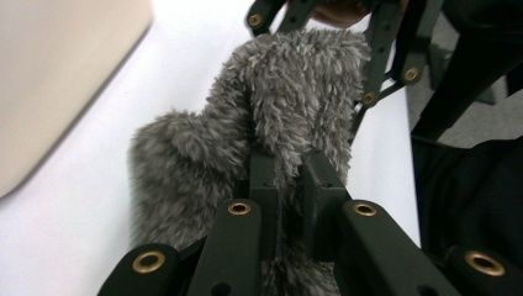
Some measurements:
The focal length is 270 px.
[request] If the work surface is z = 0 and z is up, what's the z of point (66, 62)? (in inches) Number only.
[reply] 2.0
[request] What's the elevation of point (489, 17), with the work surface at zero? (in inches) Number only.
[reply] 1.2
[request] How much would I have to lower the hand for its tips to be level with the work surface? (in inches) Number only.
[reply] 4.2
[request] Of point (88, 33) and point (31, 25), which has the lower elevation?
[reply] point (88, 33)
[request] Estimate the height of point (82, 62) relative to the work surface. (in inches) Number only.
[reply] 1.6
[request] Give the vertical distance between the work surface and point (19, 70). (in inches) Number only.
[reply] 2.8
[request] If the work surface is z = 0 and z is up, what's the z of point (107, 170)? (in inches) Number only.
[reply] 0.0
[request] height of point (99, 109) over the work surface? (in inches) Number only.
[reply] 0.0
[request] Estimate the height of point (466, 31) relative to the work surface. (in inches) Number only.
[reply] 0.7
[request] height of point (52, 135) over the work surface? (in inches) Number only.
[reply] 0.6
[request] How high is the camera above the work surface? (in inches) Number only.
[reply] 8.2
